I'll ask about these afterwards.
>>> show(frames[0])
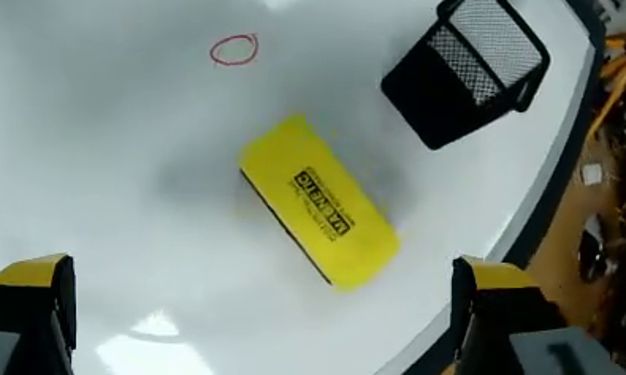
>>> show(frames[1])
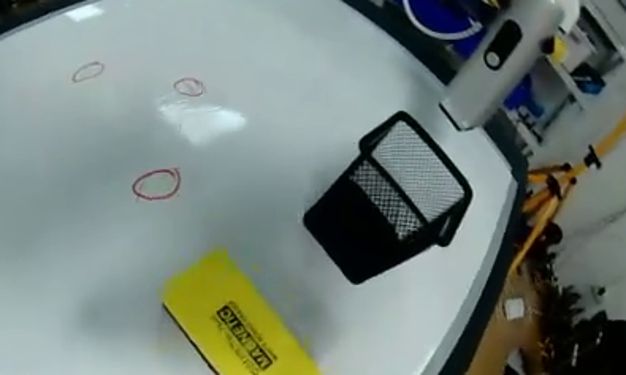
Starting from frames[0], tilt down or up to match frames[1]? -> up
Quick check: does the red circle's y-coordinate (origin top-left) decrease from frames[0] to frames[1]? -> no
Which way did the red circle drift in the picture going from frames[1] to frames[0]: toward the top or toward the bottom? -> toward the top
